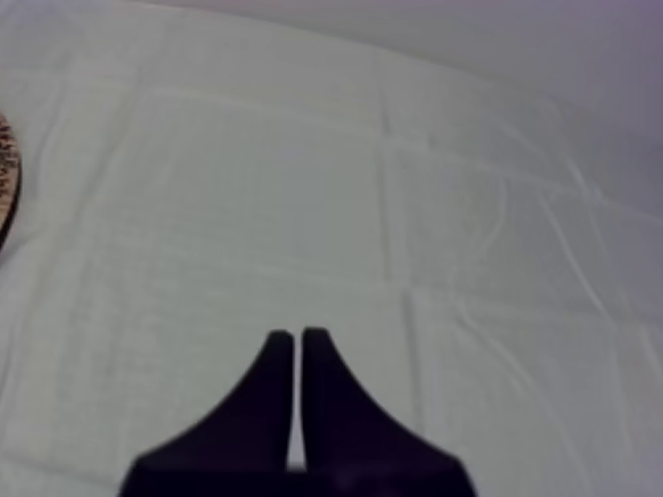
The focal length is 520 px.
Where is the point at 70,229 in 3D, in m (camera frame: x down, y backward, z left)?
(-0.013, -0.321, 0.179)

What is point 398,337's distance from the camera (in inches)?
12.98

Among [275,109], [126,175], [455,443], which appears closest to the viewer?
[455,443]

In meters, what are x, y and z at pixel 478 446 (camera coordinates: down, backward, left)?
(0.120, -0.287, -0.089)

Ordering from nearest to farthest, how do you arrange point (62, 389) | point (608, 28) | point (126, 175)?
point (62, 389) < point (126, 175) < point (608, 28)

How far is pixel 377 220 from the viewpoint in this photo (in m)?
0.399

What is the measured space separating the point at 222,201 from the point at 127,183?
75 mm

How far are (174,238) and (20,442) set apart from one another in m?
0.171

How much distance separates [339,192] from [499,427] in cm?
21.7

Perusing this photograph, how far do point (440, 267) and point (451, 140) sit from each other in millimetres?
180

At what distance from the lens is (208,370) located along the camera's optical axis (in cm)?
27.8

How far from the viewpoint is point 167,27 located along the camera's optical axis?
52.7 cm

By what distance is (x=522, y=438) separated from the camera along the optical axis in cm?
29.7

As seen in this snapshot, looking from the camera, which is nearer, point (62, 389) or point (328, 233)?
point (62, 389)

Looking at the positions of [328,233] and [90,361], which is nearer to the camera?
[90,361]

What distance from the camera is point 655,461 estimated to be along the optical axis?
11.98 inches

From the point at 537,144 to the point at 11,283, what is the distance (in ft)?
1.749

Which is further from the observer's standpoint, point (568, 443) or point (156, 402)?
point (568, 443)

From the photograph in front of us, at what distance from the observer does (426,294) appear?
36.0 centimetres

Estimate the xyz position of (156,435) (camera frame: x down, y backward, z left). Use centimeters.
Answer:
(9.8, -24.5, 9.1)

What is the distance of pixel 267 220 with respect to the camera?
1.216 feet

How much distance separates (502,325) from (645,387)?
14.3 centimetres

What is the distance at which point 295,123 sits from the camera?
45.9 cm
